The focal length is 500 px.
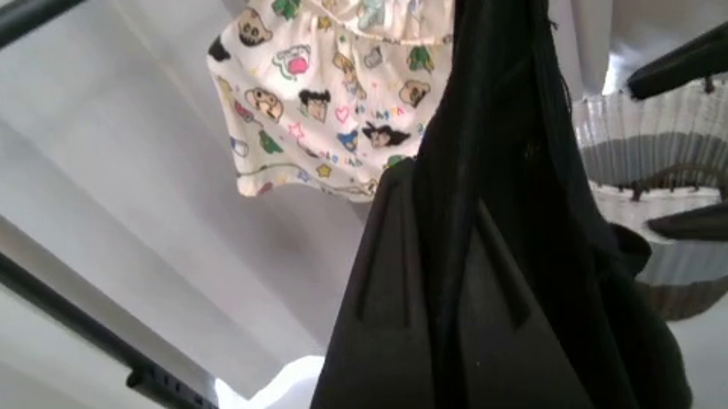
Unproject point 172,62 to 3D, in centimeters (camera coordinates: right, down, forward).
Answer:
(-29.9, -22.1, 77.3)

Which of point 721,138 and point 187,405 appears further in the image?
point 721,138

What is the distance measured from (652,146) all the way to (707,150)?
4.36 inches

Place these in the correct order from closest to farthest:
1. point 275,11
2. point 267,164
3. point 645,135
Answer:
1. point 275,11
2. point 267,164
3. point 645,135

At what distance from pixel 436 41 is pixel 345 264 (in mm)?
719

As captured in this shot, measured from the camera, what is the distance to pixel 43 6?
15.60 inches

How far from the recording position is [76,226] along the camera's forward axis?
31.54 inches

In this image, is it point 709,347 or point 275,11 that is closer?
point 275,11

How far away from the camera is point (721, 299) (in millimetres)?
1099

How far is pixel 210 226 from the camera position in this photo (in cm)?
93.4

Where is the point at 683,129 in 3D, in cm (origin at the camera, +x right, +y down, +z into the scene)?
(73.0, -17.1, 109.3)

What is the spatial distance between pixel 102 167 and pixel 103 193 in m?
0.04

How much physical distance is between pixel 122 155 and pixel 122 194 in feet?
0.23

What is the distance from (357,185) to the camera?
0.79 metres

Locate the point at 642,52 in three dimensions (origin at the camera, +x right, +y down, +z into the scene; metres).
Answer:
(0.981, -0.536, 1.682)

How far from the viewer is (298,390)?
52.17 inches

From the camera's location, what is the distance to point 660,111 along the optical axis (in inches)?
42.49

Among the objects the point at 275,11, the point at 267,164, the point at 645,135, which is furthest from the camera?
the point at 645,135

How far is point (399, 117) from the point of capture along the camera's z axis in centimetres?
65.9

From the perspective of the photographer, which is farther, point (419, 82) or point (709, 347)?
point (709, 347)

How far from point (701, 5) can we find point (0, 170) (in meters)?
1.80

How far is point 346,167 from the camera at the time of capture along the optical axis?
755mm

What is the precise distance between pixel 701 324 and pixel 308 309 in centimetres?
90.4
